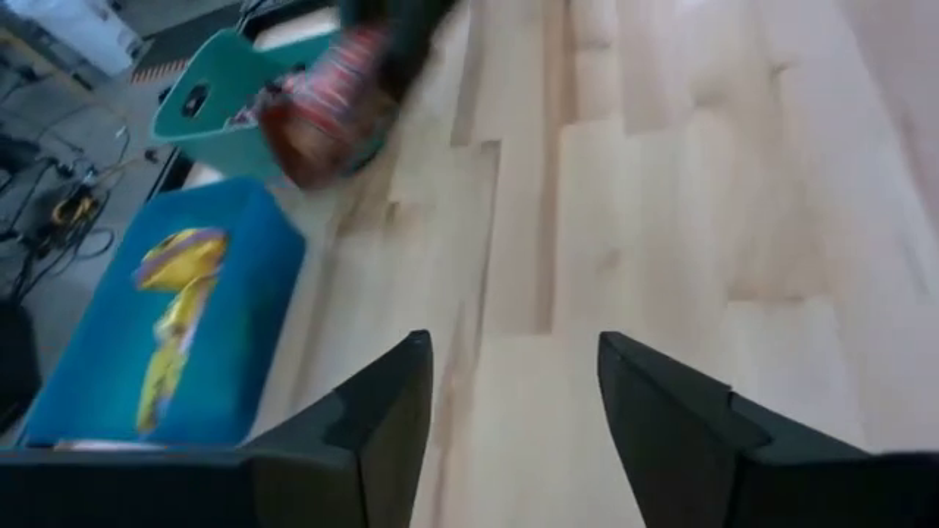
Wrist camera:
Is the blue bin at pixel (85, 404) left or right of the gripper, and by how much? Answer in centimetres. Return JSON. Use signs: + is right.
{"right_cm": -27.6}
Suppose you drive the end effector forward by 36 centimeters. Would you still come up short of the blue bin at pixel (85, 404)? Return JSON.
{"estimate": false}
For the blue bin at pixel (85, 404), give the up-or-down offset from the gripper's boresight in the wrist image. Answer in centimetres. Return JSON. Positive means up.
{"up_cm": -14.2}
